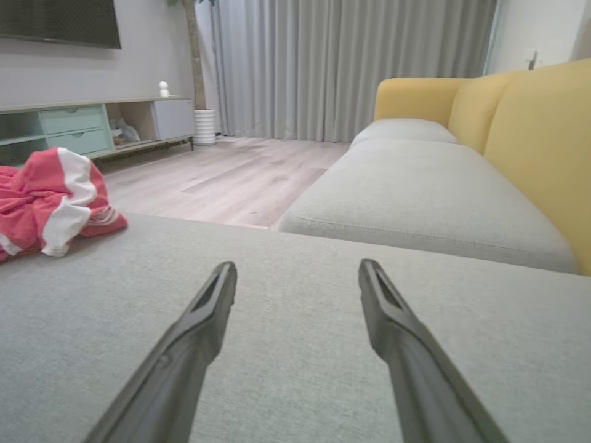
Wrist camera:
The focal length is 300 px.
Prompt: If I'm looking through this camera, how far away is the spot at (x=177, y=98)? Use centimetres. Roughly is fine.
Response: ~279 cm.

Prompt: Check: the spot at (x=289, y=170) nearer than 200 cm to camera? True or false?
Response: False.

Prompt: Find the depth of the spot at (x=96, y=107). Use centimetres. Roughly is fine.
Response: ~208 cm.

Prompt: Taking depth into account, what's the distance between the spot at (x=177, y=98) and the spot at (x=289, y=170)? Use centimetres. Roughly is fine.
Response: ~130 cm.

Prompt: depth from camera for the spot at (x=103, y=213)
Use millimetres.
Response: ~423 mm.

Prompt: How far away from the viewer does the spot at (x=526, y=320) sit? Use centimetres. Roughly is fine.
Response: ~27 cm.

